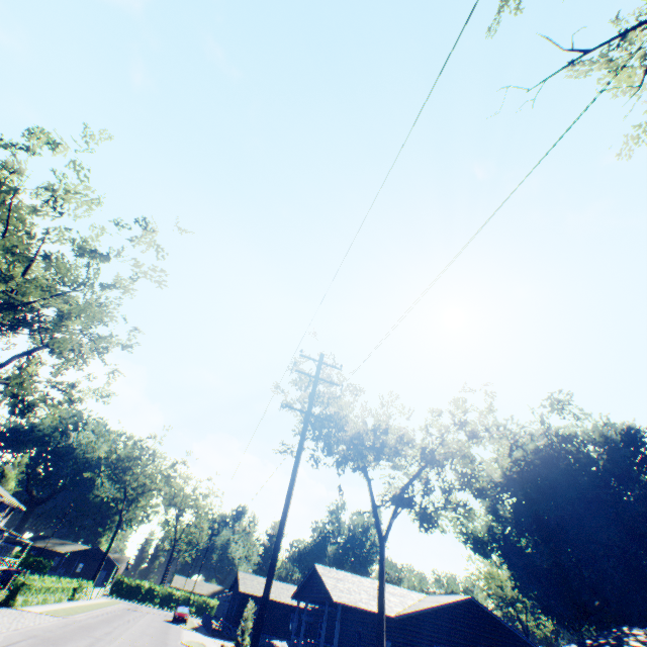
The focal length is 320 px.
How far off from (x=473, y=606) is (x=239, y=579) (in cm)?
3352

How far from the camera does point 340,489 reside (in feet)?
72.0

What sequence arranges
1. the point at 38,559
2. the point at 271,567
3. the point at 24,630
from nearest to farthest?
the point at 271,567 → the point at 24,630 → the point at 38,559

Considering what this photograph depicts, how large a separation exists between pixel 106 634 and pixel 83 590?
23632 mm

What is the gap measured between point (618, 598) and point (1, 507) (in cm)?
7607

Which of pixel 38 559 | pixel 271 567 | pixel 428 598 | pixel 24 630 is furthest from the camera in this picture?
pixel 38 559

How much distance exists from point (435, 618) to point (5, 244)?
120ft

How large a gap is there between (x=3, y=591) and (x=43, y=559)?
4156cm

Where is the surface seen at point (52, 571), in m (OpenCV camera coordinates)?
(-57.11, 52.22, 68.06)

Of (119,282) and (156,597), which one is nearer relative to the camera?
(119,282)

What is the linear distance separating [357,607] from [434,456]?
11378 mm

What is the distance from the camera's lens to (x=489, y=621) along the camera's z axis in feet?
78.6

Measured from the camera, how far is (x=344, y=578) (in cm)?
2548

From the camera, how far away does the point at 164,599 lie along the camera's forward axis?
62.9 metres

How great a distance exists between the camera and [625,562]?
1232 inches

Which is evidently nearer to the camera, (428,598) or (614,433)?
(428,598)

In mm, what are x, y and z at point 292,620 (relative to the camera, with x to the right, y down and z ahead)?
(-4718, 45401, 49500)

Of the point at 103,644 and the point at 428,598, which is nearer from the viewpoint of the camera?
the point at 103,644

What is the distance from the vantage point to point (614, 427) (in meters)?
35.5

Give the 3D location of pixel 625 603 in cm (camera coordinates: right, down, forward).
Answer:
(2638, 2444, 2828)

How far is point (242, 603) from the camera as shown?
4162 cm

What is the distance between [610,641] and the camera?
13859 millimetres

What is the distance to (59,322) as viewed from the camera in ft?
76.5
